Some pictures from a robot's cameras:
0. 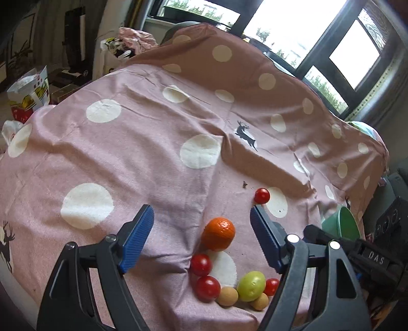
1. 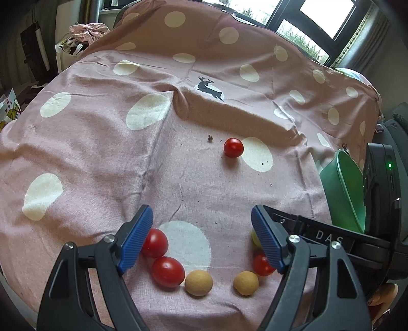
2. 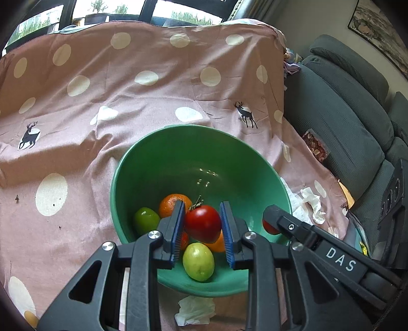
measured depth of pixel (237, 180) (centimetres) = 24.0
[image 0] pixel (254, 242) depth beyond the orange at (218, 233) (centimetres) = 5.1
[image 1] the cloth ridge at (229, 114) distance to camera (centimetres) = 24.9
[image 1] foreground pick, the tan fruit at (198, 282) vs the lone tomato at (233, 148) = tan fruit
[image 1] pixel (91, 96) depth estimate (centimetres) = 19.7
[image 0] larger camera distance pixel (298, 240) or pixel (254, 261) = pixel (254, 261)
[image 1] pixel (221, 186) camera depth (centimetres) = 19.4
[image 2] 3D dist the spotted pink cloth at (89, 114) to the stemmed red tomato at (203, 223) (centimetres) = 32.2
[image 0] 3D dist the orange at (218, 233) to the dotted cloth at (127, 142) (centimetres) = 18.1
